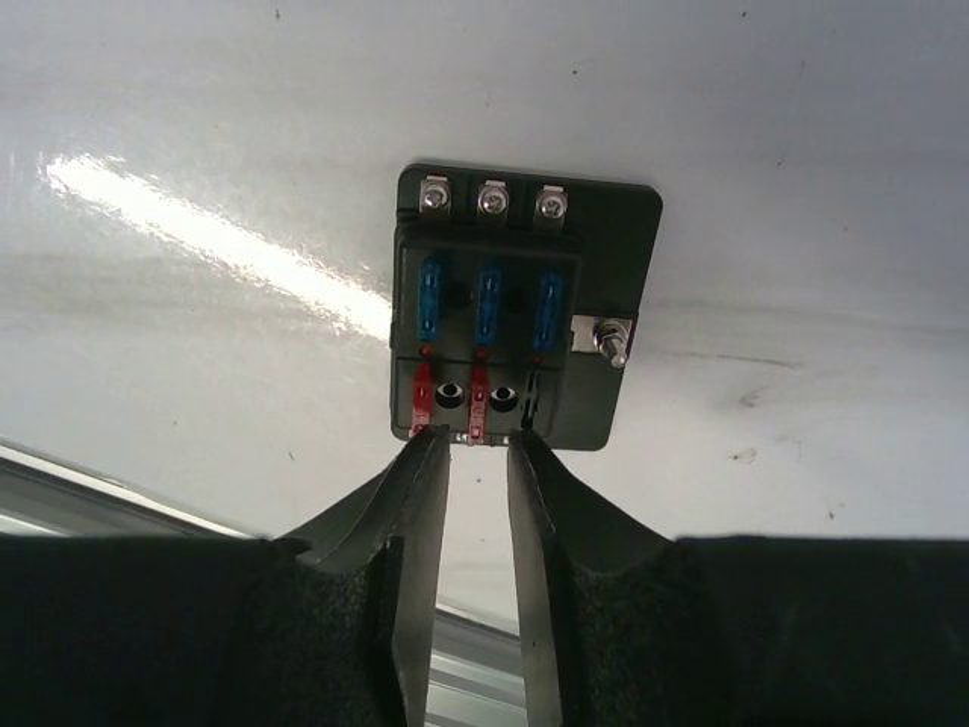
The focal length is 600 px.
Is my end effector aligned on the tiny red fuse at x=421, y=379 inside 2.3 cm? yes
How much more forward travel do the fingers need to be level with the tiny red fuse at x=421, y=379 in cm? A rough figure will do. 2 cm
